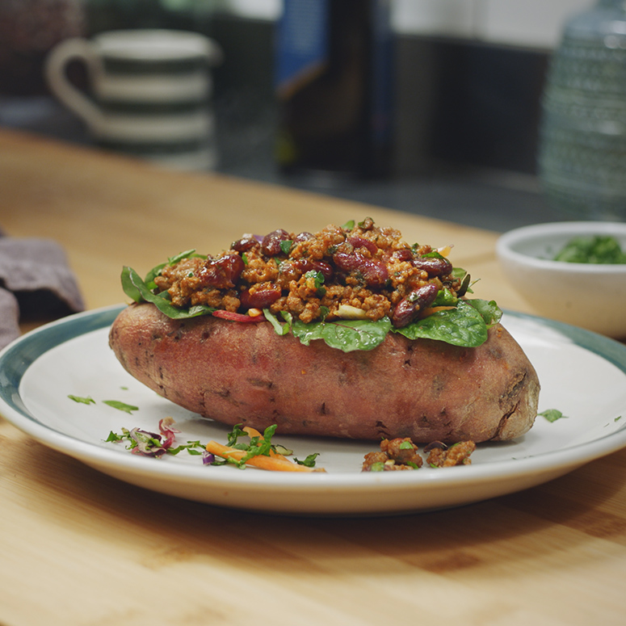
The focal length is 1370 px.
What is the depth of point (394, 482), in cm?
39.2
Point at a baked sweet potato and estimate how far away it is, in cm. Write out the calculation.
Pixel: (332, 380)
Edge pixels: (115, 355), (535, 403)
Size in the image = √((535 − 115)² + (403 − 355)²) = 423 px
True size ≈ 14.4 cm
Distance from the camera = focal length × true size ÷ size in the image = 1370 × 14.4 ÷ 423 = 46.6 cm
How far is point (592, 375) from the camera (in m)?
0.507
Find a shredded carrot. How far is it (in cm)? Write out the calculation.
Pixel: (258, 460)
Edge pixels: (207, 447), (323, 471)
Size in the image = √((323 − 207)² + (471 − 447)²) = 118 px
True size ≈ 3.8 cm
Distance from the camera = focal length × true size ÷ size in the image = 1370 × 3.8 ÷ 118 = 44.1 cm
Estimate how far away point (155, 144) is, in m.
1.119
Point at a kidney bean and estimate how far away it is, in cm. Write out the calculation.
Pixel: (363, 266)
Edge pixels: (334, 254), (388, 278)
Size in the image = √((388 − 334)² + (278 − 254)²) = 59 px
True size ≈ 2.0 cm
Distance from the camera = focal length × true size ÷ size in the image = 1370 × 2.0 ÷ 59 = 46.4 cm
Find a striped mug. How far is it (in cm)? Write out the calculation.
Pixel: (144, 94)
Edge pixels: (53, 50), (213, 126)
Size in the image = √((213 − 53)² + (126 − 50)²) = 177 px
True size ≈ 14.3 cm
Distance from the camera = focal length × true size ÷ size in the image = 1370 × 14.3 ÷ 177 = 110.7 cm
